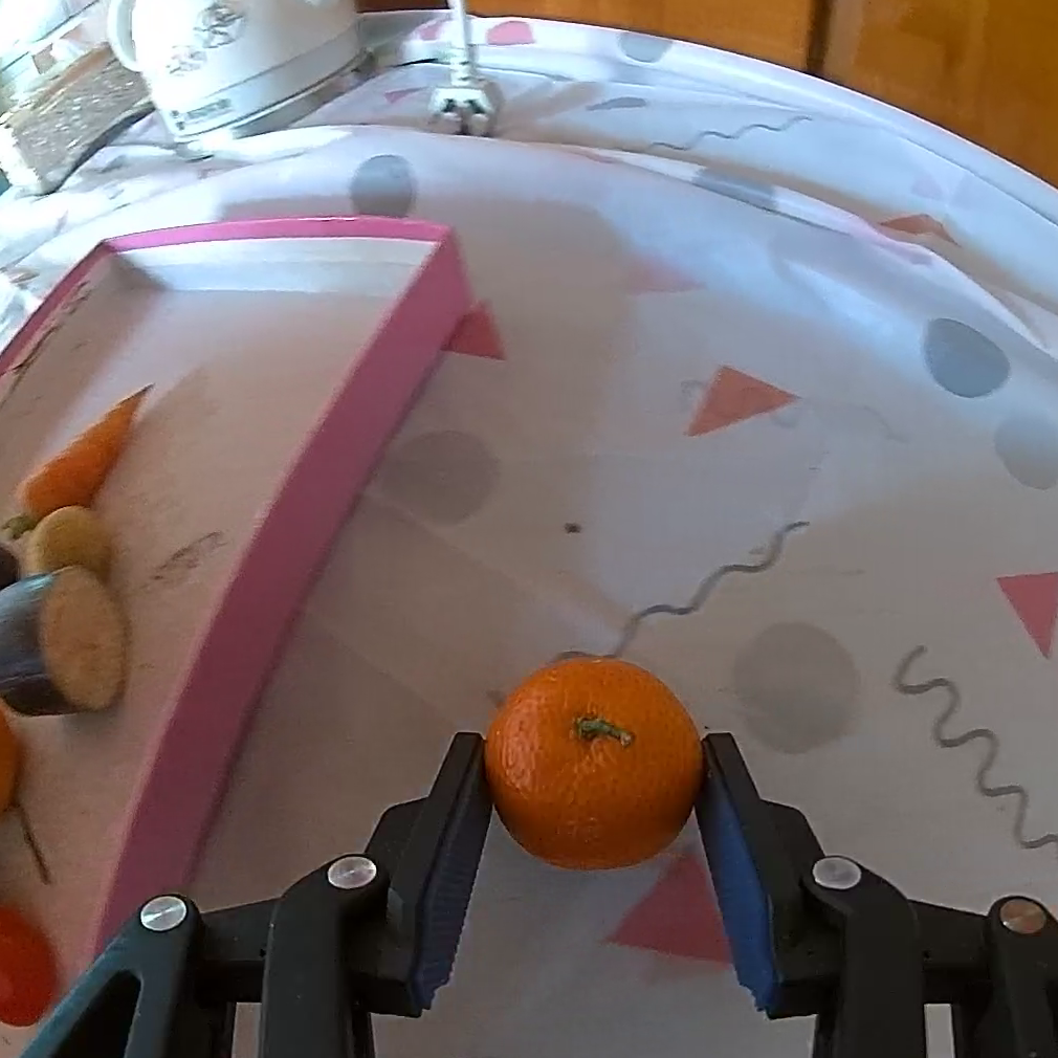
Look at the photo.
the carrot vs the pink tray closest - the carrot
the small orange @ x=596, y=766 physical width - 4 cm
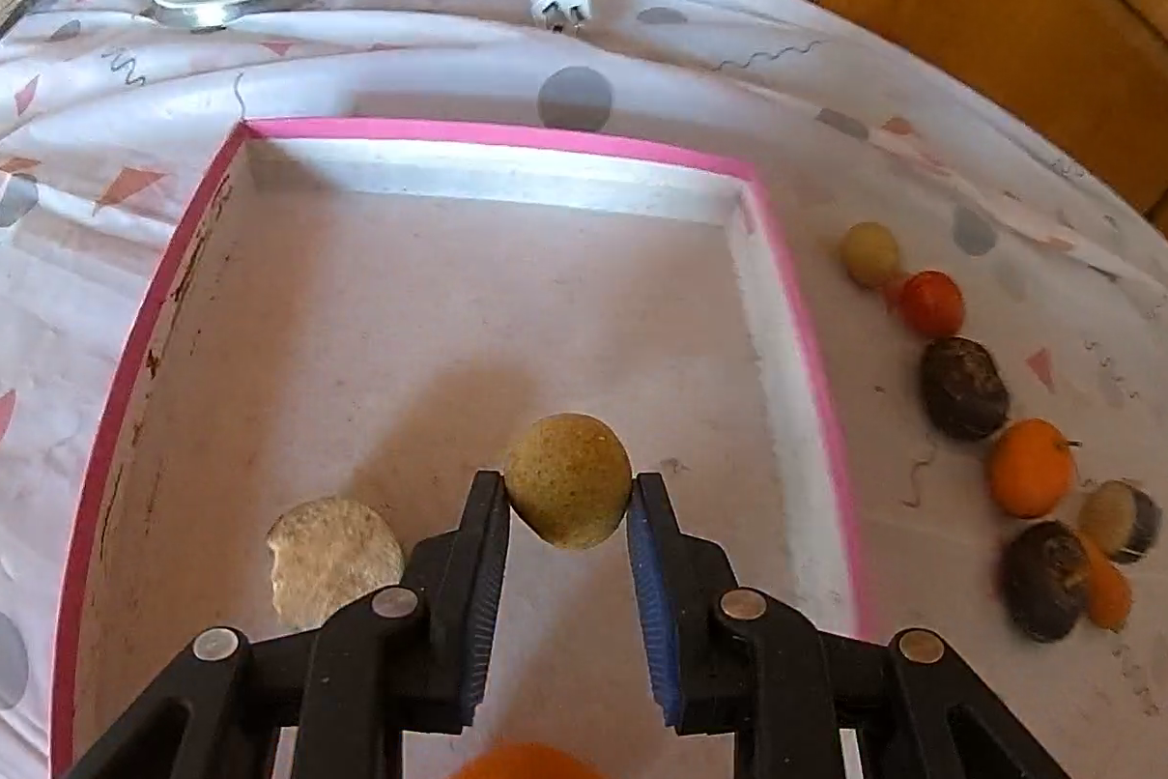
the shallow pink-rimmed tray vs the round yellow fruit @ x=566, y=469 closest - the round yellow fruit
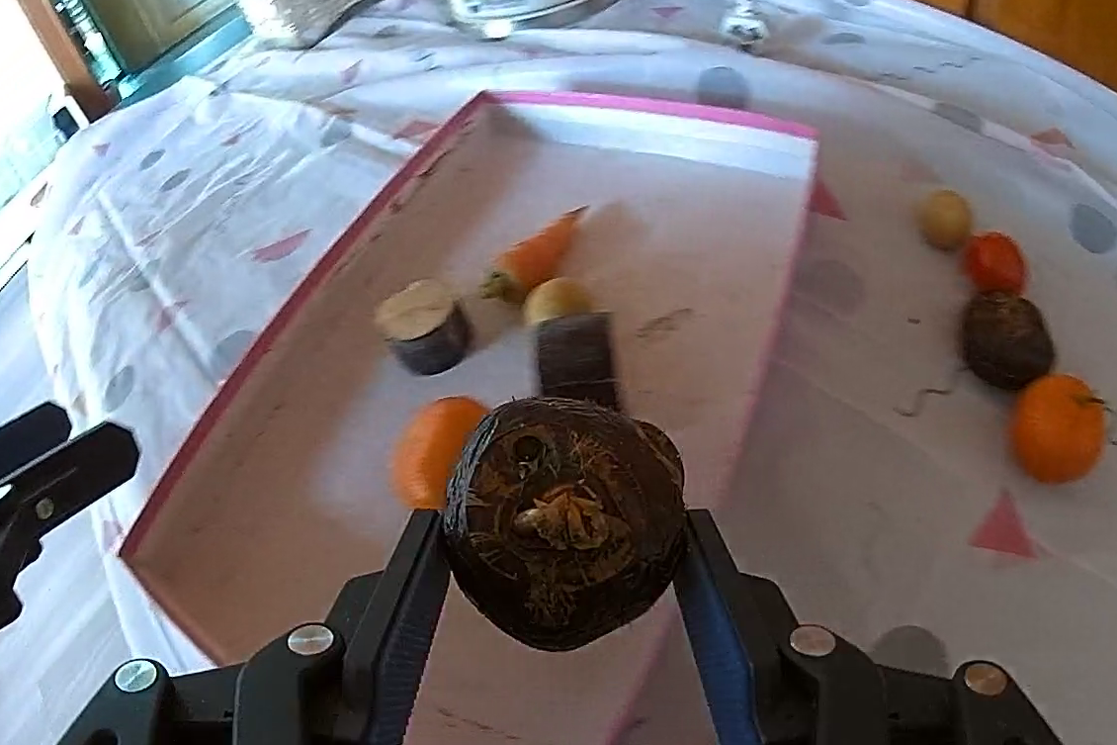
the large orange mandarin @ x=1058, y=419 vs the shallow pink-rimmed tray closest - the large orange mandarin
